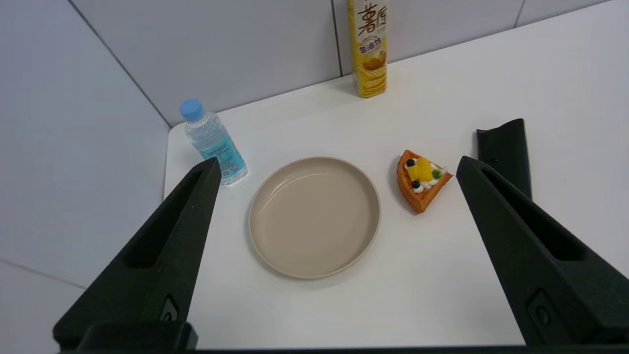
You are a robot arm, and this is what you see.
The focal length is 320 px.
Q: Estimate how far the tall yellow snack box at (369, 46) lies from the beige plate at (314, 216) in the physical scene. I need it in cm. Reply in plain English.
A: The estimated distance from the tall yellow snack box at (369, 46) to the beige plate at (314, 216) is 31.2 cm.
Q: What's the z-distance of the black pouch at (505, 154) from the camera in cm? Reply in plain English.
A: From where the picture was taken, the black pouch at (505, 154) is about 50.1 cm away.
Q: Tell me the distance between the triangle bread at (422, 180) and the black pouch at (505, 154). I need it in cm. Reply in plain English.
A: Going straight from the triangle bread at (422, 180) to the black pouch at (505, 154) covers 14.6 cm.
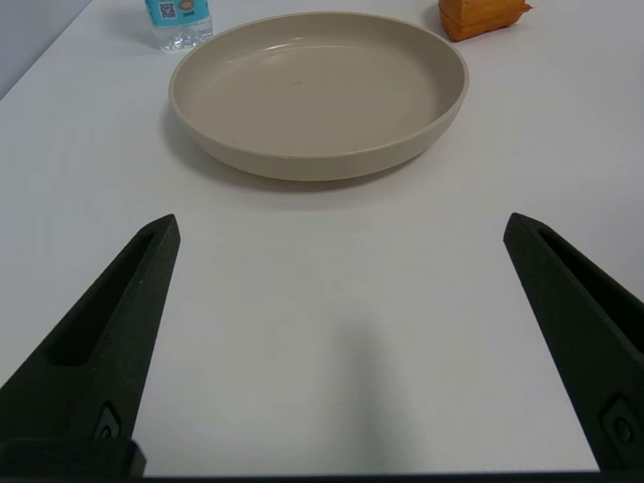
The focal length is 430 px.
Q: Estimate how far the spot at (385, 194) lies from the spot at (430, 40) in the physical scene. I need it in cm. Reply in plain English.
A: The estimated distance from the spot at (385, 194) to the spot at (430, 40) is 15.6 cm.
Q: What's the z-distance of the spot at (96, 71) from the camera in cm? Reply in plain English.
A: From where the picture was taken, the spot at (96, 71) is about 40.5 cm away.
Q: Tell me the distance between the spot at (561, 102) and the spot at (202, 330). I need it in cm. Reply in plain English.
A: Going straight from the spot at (561, 102) to the spot at (202, 330) covers 31.2 cm.
